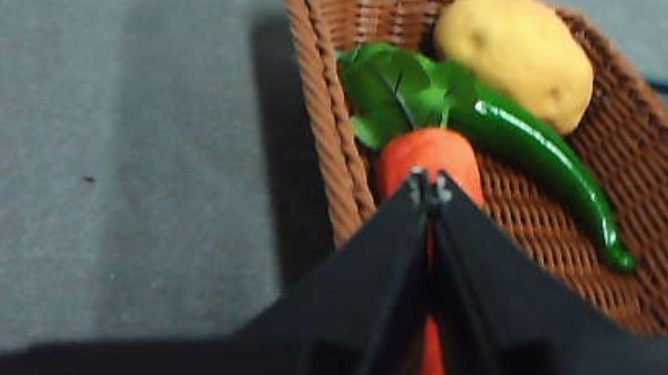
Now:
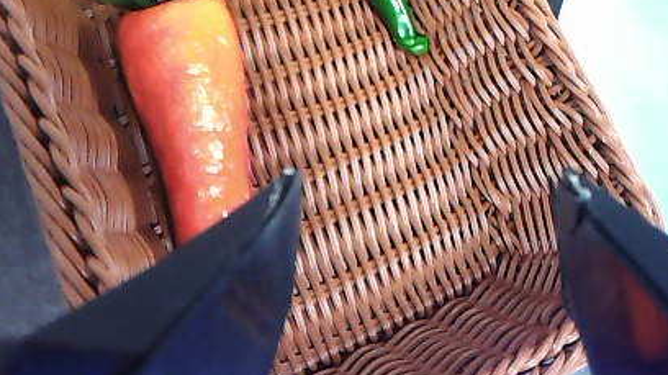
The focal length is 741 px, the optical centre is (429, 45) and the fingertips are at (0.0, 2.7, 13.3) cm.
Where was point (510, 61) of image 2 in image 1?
out of view
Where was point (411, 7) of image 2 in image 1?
[618, 226]
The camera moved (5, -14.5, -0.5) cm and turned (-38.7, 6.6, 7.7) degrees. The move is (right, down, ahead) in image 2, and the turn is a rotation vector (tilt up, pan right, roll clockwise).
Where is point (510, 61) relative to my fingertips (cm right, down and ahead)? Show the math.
Same point in image 1: out of view, so can't triangulate
Estimated depth ~ 31.4 cm
Right of the camera = (x - centre x) * depth / focal length = (510 - 429) * 31.4 / 741 = 3.4 cm
Down from the camera = (y - centre y) * depth / focal length = (61 - 45) * 31.4 / 741 = 0.7 cm
From the fingertips = (right, down, depth) - fingertips = (3.4, 0.7, 31.4) - (0.0, 2.7, 13.3) = (3.4, -2.0, 18.1) cm
Between the fingers? no
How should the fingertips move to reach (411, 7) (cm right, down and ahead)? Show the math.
Same point in image 1: (618, 226)
Lens distortion: small
Without the rotation = (618, 226) rotated by (38.7, -6.6, -7.7) degrees = (525, -321)
Parallax in y = -321 - 7 = -328 px
Pixels from centre = -321 - 45 = -366 px
Depth = (focal length * move down - pixels from centre * move ahead) / parallax = (741 * (-14.5) - (-366) * (-0.5)) / (-328) = (-10744.5 - 183) / (-328) = -10927.5 / (-328) = 33.3 cm
Right of the camera = (x - centre x) * depth / focal length = (411 - 429) * 33.3 / 741 = -0.8 cm
Down from the camera = (y - centre y) * depth / focal length = (7 - 45) * 33.3 / 741 = -1.7 cm
From the fingertips = (right, down, depth) - fingertips = (-0.8, -1.7, 33.3) - (0.0, 2.7, 13.3) = (-0.8, -4.4, 20.0) cm
Between the fingers? no
